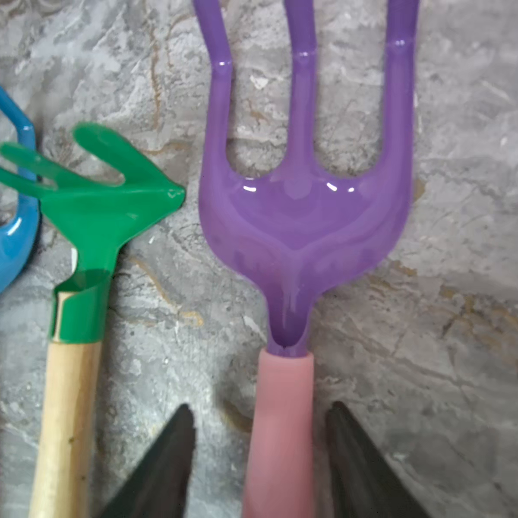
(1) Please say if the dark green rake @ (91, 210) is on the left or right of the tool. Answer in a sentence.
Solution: Relative to my fingers, the dark green rake @ (91, 210) is on my left.
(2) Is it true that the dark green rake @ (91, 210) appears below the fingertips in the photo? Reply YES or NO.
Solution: NO.
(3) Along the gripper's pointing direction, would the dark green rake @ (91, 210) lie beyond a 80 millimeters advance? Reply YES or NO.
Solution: NO.
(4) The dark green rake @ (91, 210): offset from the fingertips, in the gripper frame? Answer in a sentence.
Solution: Measured from the fingertips in the gripper's own frame, the dark green rake @ (91, 210) lies 73 millimeters left, 49 millimeters up and 53 millimeters forward.
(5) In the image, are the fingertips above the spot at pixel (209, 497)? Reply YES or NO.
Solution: YES.
